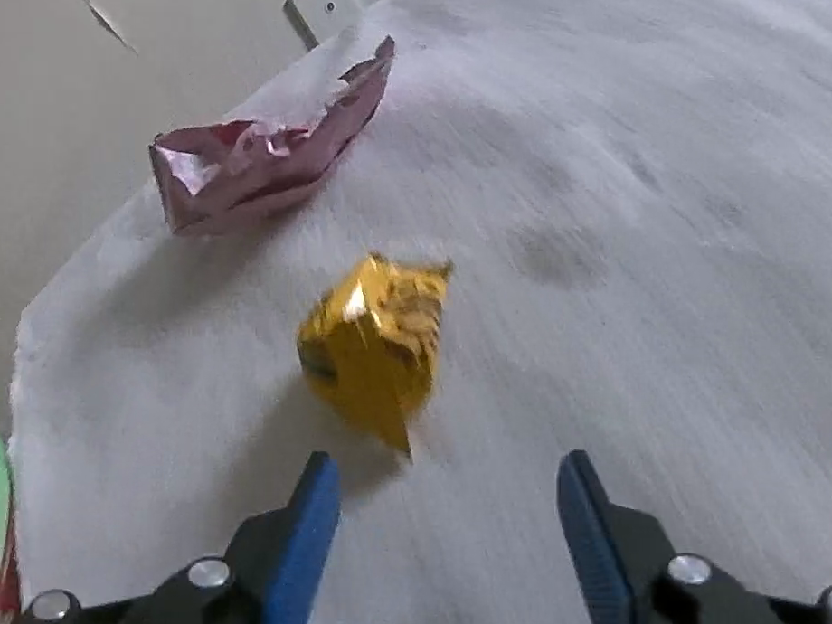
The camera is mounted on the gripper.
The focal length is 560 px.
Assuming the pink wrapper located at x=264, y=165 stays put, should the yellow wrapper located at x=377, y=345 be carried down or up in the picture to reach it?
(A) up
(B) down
A
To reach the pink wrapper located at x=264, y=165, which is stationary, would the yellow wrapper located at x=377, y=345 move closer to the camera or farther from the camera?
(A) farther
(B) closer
A
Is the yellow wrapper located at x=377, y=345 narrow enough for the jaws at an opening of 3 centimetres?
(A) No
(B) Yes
A
